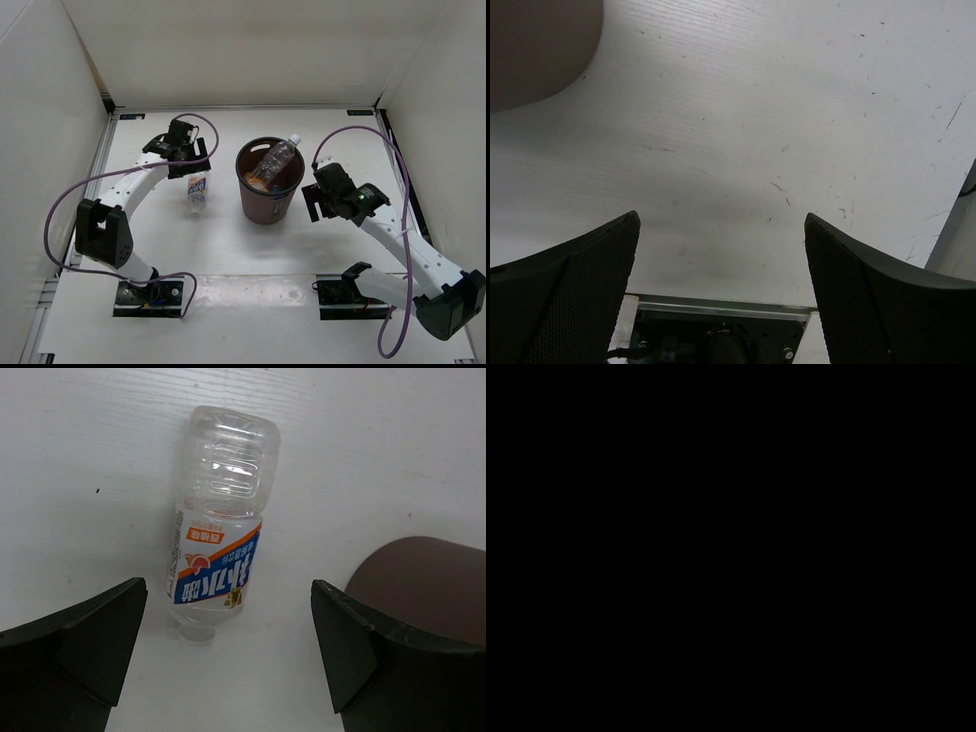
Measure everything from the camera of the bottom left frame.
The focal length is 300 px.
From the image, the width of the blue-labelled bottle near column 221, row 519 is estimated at 62 millimetres.
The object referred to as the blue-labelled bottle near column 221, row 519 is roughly 180 millimetres long.
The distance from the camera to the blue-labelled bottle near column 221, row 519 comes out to 204 millimetres.
